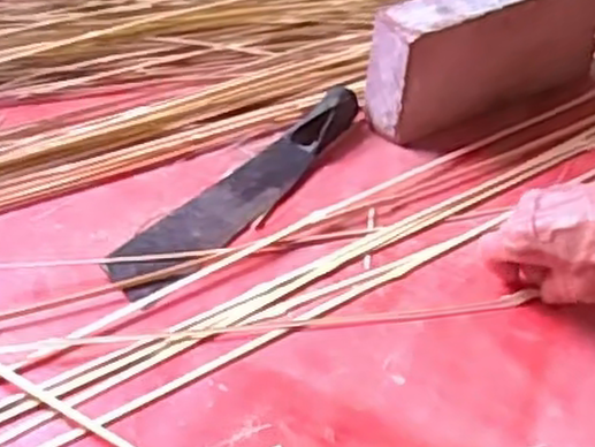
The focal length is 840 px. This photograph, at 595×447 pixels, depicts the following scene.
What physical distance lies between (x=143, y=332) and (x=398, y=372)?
17.5cm

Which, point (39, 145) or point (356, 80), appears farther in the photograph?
point (356, 80)

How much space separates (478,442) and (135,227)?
0.295m

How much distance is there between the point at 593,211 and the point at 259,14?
0.425 meters

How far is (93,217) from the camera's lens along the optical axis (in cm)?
65.7

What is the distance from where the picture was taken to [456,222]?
2.209 ft

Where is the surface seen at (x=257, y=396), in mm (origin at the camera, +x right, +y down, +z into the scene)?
(-27, 114, 549)

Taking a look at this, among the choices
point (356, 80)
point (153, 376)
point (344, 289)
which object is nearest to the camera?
point (153, 376)

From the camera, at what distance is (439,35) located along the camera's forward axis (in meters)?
0.677

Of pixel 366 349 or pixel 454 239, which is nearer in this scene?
pixel 366 349

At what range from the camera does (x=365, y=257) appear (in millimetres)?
640

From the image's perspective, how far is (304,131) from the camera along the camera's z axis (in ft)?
2.358

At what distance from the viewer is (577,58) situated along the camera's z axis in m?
0.785

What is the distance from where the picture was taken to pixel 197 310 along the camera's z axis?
592mm

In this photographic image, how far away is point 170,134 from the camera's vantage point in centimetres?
72.8

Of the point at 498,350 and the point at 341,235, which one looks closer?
the point at 498,350

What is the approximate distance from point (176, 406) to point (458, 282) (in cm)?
22.6

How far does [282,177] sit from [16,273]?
227 mm

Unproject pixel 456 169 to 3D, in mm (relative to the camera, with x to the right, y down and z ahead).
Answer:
(131, -44, 715)

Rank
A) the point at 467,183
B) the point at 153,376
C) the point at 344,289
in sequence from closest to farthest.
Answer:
1. the point at 153,376
2. the point at 344,289
3. the point at 467,183

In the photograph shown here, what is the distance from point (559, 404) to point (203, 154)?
34.2cm

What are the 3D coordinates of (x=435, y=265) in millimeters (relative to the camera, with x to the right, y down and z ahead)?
(101, 31, 638)

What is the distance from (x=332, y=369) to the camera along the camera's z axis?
56.9 centimetres
